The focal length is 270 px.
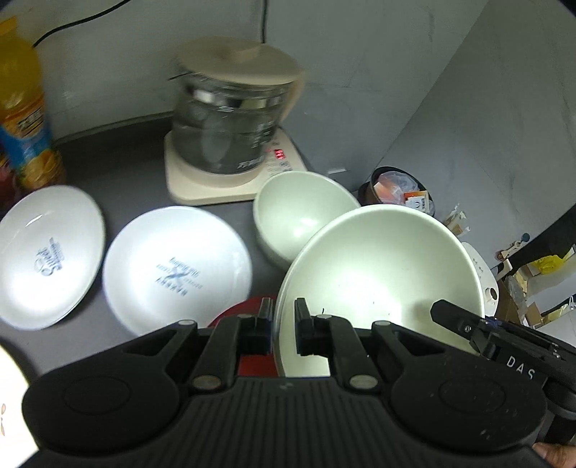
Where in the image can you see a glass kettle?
(234, 119)

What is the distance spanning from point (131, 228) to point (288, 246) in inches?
8.34

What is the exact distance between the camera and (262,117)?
28.6 cm

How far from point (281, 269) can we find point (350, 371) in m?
0.296

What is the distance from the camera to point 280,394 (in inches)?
2.18

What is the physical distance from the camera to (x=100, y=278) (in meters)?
0.272

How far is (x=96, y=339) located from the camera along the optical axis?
0.236 meters

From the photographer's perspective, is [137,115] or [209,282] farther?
[137,115]

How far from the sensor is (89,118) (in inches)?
12.20

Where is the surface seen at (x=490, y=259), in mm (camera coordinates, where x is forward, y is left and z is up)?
(688, -669, -66)

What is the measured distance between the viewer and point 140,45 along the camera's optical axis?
0.264m

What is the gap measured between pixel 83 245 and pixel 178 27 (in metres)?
0.325

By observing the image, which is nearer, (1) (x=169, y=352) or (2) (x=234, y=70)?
(1) (x=169, y=352)

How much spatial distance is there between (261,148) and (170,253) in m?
0.178

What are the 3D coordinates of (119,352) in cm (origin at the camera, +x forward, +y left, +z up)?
(6.4, 5.0, -3.4)

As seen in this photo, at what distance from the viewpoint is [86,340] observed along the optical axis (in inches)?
9.05

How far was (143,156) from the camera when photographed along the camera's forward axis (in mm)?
386

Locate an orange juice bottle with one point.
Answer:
(25, 108)

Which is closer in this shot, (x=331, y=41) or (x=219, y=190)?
(x=219, y=190)
